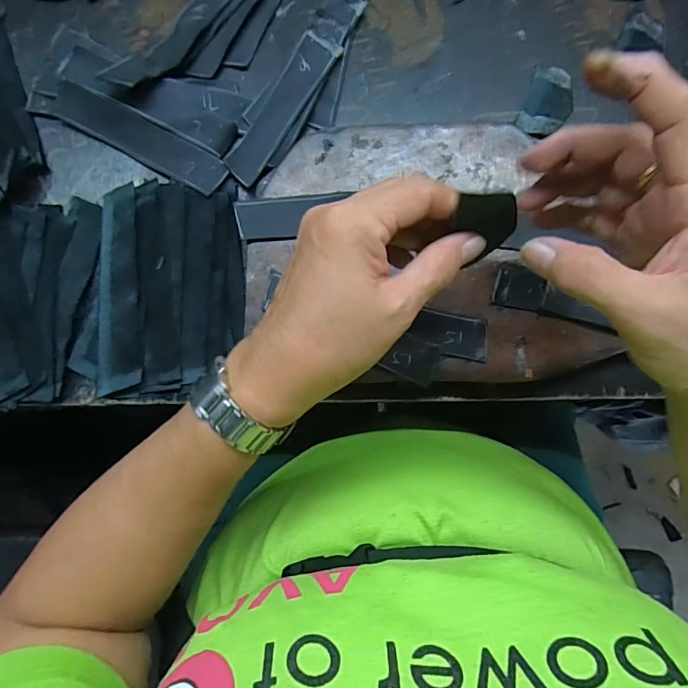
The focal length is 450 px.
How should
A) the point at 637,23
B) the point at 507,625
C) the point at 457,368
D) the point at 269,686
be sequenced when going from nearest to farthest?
the point at 269,686 < the point at 507,625 < the point at 457,368 < the point at 637,23

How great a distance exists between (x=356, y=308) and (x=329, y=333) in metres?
0.016

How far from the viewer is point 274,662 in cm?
17.4

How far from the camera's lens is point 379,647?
179 millimetres

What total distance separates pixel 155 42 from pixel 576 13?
312 mm

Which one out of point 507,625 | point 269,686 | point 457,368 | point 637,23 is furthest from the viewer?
point 637,23

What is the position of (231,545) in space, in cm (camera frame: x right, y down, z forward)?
(-7.8, 14.0, 31.4)

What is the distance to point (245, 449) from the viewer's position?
0.214m

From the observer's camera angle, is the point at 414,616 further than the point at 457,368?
No

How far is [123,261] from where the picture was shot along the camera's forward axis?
30.2cm

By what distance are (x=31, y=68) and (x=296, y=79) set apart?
0.190 meters

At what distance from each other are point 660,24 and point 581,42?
0.199ft

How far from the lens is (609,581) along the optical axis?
8.18 inches

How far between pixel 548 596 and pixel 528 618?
0.014m

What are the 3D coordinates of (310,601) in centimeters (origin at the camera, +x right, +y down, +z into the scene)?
(-1.5, 11.4, 19.8)

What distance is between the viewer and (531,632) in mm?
183

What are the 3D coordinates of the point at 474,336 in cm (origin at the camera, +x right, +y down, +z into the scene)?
(8.6, -0.5, 29.7)

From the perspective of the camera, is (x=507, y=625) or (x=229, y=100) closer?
(x=507, y=625)

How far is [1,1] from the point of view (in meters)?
0.325

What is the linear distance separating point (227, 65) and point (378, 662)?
37.2cm

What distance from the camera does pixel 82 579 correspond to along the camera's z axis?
23.1cm

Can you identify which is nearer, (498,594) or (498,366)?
(498,594)

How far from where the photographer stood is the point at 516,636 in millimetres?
184
